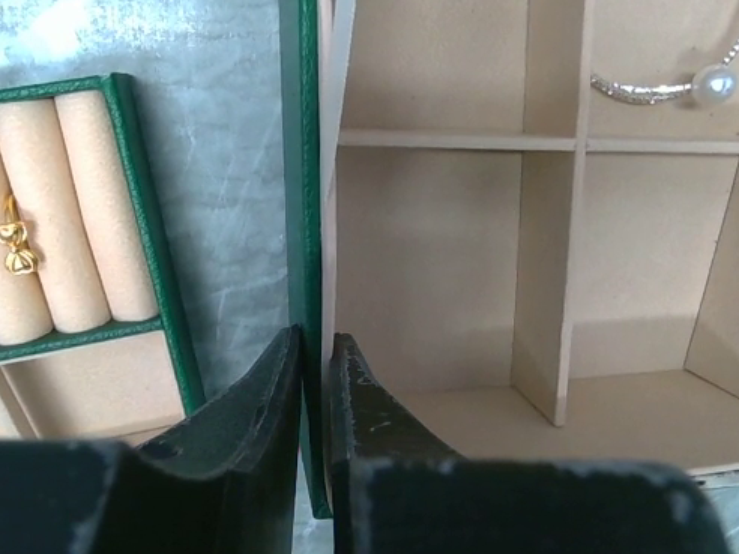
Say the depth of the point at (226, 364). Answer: 0.193 meters
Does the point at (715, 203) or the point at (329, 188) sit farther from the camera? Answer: The point at (715, 203)
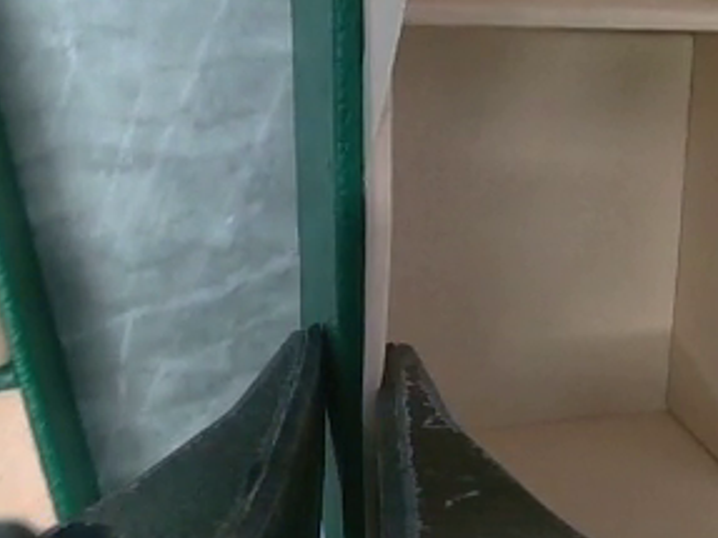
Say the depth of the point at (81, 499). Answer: 0.177 meters
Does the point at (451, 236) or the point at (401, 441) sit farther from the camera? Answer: The point at (451, 236)
